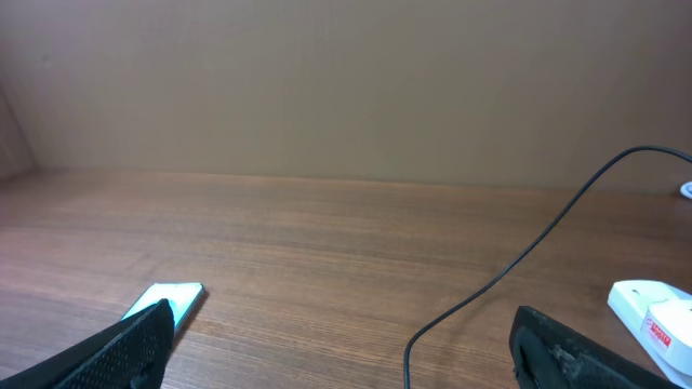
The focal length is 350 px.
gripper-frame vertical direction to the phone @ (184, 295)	down
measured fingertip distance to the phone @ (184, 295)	34.1cm
